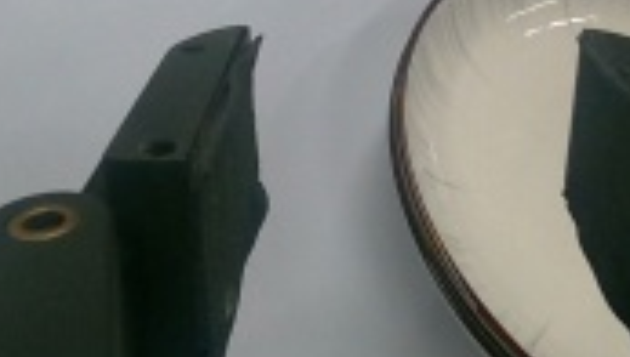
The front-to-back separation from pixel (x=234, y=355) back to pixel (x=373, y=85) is 0.055 meters.
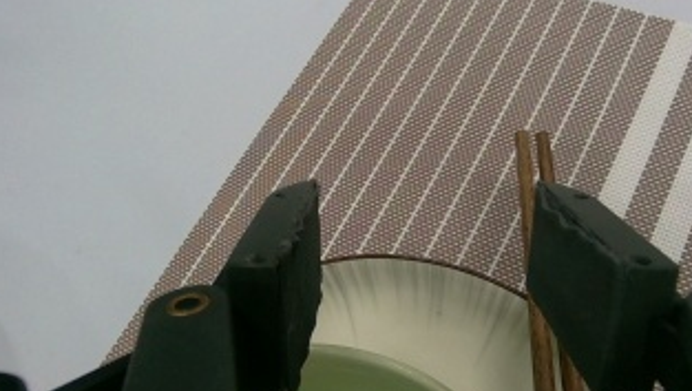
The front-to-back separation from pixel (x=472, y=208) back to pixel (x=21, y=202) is 0.066 meters.
